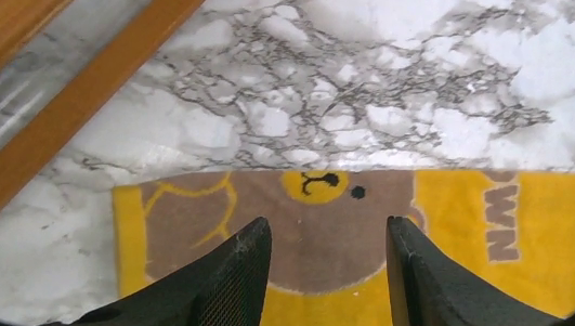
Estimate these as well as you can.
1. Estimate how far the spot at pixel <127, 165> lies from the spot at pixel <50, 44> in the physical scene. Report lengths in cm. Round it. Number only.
8
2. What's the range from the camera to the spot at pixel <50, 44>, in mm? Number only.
303
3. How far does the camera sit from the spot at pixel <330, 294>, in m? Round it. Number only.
0.33
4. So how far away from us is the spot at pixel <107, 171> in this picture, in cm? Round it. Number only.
31
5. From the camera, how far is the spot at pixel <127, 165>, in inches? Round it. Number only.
12
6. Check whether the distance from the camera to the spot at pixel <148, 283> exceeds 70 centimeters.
no
